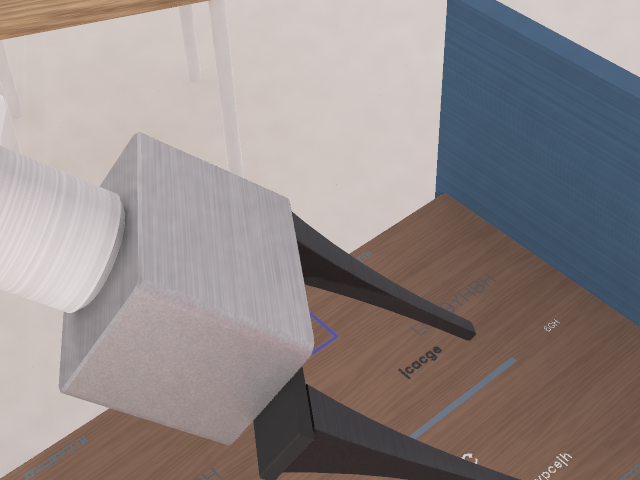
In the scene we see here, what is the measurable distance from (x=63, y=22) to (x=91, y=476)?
1.076 meters

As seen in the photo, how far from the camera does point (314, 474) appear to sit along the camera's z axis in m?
0.757

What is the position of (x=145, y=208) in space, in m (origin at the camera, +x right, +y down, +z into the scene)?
(-0.055, -0.010, 0.338)

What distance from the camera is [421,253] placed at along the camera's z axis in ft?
2.980

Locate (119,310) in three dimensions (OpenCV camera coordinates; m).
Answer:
(-0.059, 0.021, 0.317)

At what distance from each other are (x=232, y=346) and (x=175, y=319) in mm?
21

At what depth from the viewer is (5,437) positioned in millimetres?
1664

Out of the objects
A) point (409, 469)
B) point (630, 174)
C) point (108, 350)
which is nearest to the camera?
point (108, 350)

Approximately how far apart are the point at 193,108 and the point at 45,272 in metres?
1.940

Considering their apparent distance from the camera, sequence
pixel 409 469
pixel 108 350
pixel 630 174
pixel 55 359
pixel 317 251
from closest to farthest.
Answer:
pixel 108 350
pixel 409 469
pixel 317 251
pixel 630 174
pixel 55 359

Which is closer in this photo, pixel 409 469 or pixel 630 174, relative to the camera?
pixel 409 469

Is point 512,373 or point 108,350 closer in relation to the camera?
point 108,350

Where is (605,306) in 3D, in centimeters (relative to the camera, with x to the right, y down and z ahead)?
(22.8, 5.3, 86.0)

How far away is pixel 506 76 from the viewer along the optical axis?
82.2cm

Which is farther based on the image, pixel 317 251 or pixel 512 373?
pixel 512 373

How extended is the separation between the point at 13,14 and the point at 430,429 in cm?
115.7

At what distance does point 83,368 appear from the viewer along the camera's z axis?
0.330 m

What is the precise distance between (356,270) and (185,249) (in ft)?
0.369

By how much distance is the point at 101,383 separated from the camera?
0.335m

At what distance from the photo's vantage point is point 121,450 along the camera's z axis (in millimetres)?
776

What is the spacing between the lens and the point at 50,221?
0.325 meters

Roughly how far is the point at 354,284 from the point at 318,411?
3.81 inches

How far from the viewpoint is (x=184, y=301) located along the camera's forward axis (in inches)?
12.56
